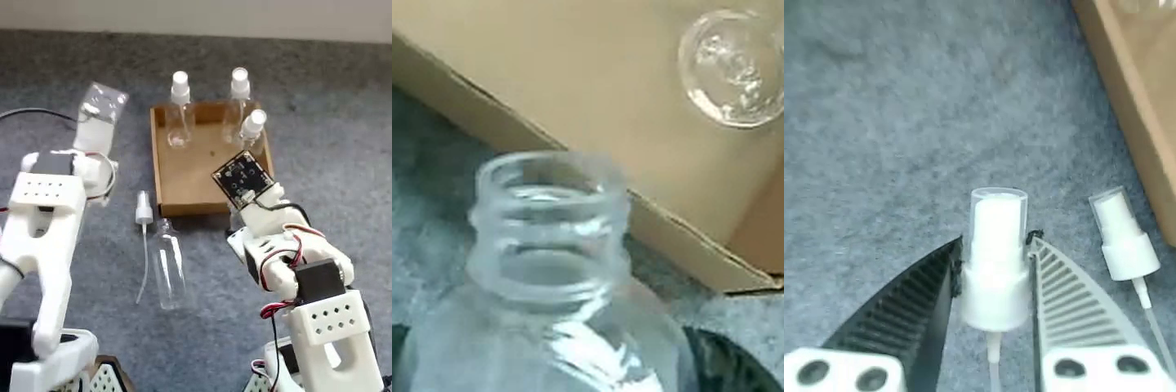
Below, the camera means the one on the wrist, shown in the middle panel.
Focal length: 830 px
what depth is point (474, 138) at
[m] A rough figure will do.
0.23
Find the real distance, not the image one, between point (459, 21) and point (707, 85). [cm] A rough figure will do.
8
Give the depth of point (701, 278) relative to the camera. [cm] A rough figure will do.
23
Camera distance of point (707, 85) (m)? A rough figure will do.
0.25
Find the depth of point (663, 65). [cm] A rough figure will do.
25
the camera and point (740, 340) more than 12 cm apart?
yes
